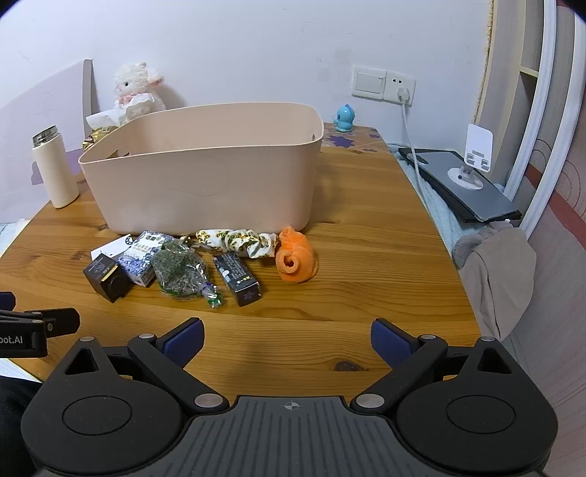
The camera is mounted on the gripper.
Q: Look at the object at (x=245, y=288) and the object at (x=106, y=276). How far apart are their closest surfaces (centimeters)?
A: 9 centimetres
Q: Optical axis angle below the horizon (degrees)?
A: 40 deg
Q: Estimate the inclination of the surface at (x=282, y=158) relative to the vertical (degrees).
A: 6 deg
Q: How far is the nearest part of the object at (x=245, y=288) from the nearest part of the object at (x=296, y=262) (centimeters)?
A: 2 centimetres
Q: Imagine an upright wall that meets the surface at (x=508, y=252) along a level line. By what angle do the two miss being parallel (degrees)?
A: 59 deg
